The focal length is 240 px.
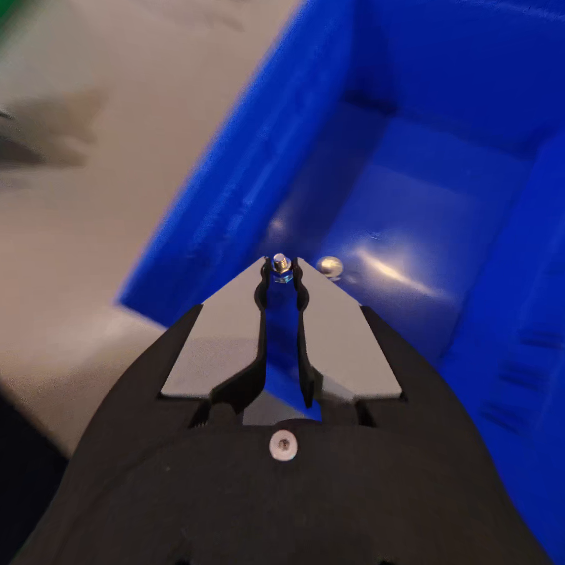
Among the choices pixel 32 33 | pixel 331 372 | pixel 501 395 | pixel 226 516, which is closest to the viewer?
pixel 226 516

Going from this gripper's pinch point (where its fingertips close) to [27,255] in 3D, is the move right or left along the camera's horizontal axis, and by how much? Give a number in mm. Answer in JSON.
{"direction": "left", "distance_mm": 278}

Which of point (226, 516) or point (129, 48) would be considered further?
point (129, 48)

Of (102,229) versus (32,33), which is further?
(32,33)

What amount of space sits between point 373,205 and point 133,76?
1.081 ft

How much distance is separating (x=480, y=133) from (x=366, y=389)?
0.275m

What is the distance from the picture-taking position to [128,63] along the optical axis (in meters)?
0.294

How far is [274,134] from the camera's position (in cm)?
17.1

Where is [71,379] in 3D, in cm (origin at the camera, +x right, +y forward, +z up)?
(-20.2, 22.6, -9.2)

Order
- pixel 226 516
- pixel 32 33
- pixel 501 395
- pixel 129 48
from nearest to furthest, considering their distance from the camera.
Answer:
pixel 226 516 → pixel 501 395 → pixel 129 48 → pixel 32 33

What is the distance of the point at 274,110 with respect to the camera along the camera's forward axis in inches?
6.33

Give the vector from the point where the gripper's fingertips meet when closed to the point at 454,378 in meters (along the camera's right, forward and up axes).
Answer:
(0.121, 0.013, -0.081)

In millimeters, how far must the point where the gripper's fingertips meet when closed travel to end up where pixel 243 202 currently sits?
58

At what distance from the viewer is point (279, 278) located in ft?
0.474

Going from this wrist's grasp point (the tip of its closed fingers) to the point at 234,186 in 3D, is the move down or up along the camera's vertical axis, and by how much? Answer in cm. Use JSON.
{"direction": "up", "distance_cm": 5.0}

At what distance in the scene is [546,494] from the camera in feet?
0.313

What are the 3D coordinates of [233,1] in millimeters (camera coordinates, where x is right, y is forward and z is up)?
(-60, 291, 344)

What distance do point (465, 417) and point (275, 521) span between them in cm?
5.1

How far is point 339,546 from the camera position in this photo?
3.8 cm

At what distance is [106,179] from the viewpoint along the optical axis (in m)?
0.265

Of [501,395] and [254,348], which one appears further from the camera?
[501,395]

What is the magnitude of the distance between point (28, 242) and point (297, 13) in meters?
0.335

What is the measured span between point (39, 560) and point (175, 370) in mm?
37

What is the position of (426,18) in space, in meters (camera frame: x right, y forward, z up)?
(0.104, 0.172, 0.191)

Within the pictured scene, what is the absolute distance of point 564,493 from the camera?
91 mm

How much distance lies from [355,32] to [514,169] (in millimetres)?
180

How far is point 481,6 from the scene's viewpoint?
0.509ft
